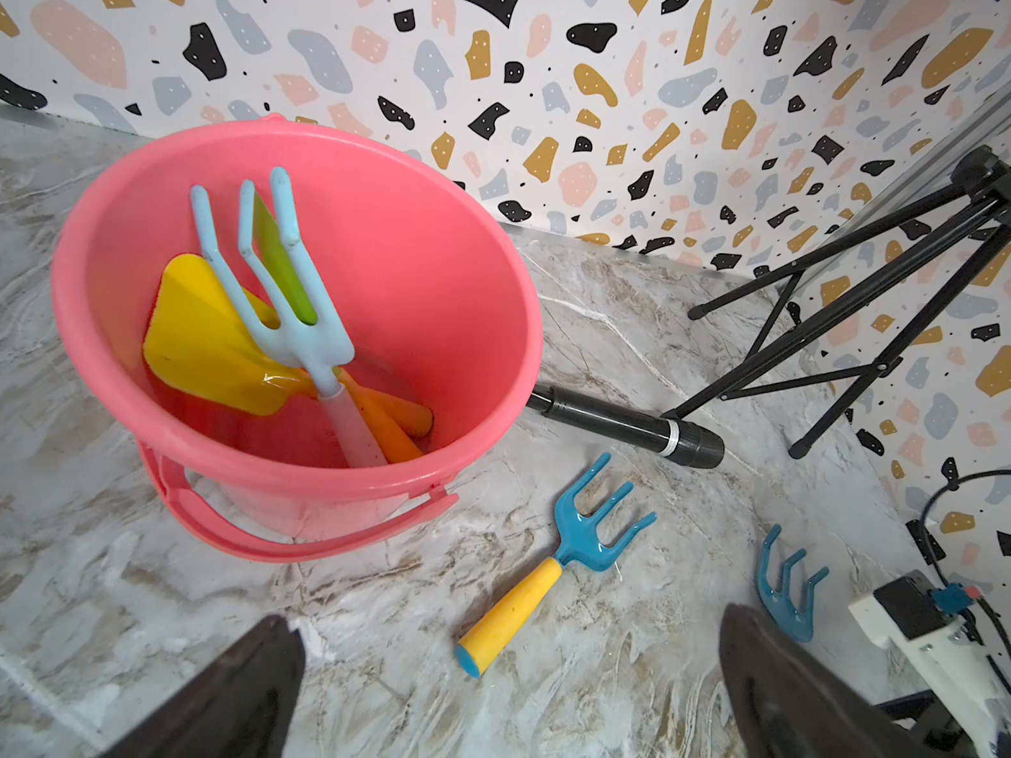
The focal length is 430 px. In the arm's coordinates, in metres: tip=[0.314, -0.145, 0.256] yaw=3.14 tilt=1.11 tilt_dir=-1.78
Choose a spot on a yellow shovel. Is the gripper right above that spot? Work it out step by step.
Yellow shovel: at (201, 347)
Where the gripper would land: (363, 680)
Gap right in the image ≈ -0.124 m
Gap up in the image ≈ 0.137 m
Image right, in the arm's axes = (cos(yaw), sin(yaw)) = (cos(3.14), sin(3.14)) = (-1.000, 0.002)
Image up, in the arm's axes = (-sin(yaw), cos(yaw)) = (-0.002, -1.000)
Move = gap right · image right + gap up · image up = -0.124 · (-1.000, 0.002) + 0.137 · (-0.002, -1.000) = (0.124, -0.137) m
Goal = tip + move = (0.314, -0.145) + (0.124, -0.137) = (0.438, -0.282) m
Distance to move = √(0.124² + (-0.137)²) = 0.185 m
Lined up (within 0.02 m)? 0.185 ≥ 0.02, so no
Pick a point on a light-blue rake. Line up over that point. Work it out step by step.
Light-blue rake: at (308, 344)
Where the gripper would land: (363, 680)
Gap right in the image ≈ -0.074 m
Gap up in the image ≈ 0.149 m
Image right, in the arm's axes = (cos(yaw), sin(yaw)) = (cos(3.14), sin(3.14)) = (-1.000, 0.002)
Image up, in the arm's axes = (-sin(yaw), cos(yaw)) = (-0.002, -1.000)
Move = gap right · image right + gap up · image up = -0.074 · (-1.000, 0.002) + 0.149 · (-0.002, -1.000) = (0.074, -0.149) m
Goal = tip + move = (0.314, -0.145) + (0.074, -0.149) = (0.388, -0.294) m
Distance to move = √(0.074² + (-0.149)²) = 0.166 m
Lined up already (within 0.02 m)? 0.166 ≥ 0.02, so no
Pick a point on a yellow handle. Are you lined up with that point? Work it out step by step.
Yellow handle: at (542, 573)
Where the gripper would land: (363, 680)
Gap right in the image ≈ 0.124 m
Gap up in the image ≈ 0.069 m
Image right, in the arm's axes = (cos(yaw), sin(yaw)) = (cos(3.14), sin(3.14)) = (-1.000, 0.002)
Image up, in the arm's axes = (-sin(yaw), cos(yaw)) = (-0.002, -1.000)
Move = gap right · image right + gap up · image up = 0.124 · (-1.000, 0.002) + 0.069 · (-0.002, -1.000) = (-0.124, -0.069) m
Goal = tip + move = (0.314, -0.145) + (-0.124, -0.069) = (0.190, -0.214) m
Distance to move = √((-0.124)² + (-0.069)²) = 0.142 m
Lined up (within 0.02 m)? 0.142 ≥ 0.02, so no
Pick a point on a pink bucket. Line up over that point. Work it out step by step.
Pink bucket: at (504, 267)
Where the gripper would land: (363, 680)
Gap right in the image ≈ 0.024 m
Gap up in the image ≈ 0.193 m
Image right, in the arm's axes = (cos(yaw), sin(yaw)) = (cos(3.14), sin(3.14)) = (-1.000, 0.002)
Image up, in the arm's axes = (-sin(yaw), cos(yaw)) = (-0.002, -1.000)
Move = gap right · image right + gap up · image up = 0.024 · (-1.000, 0.002) + 0.193 · (-0.002, -1.000) = (-0.024, -0.193) m
Goal = tip + move = (0.314, -0.145) + (-0.024, -0.193) = (0.290, -0.338) m
Distance to move = √((-0.024)² + (-0.193)²) = 0.194 m
Lined up already (within 0.02 m)? 0.194 ≥ 0.02, so no
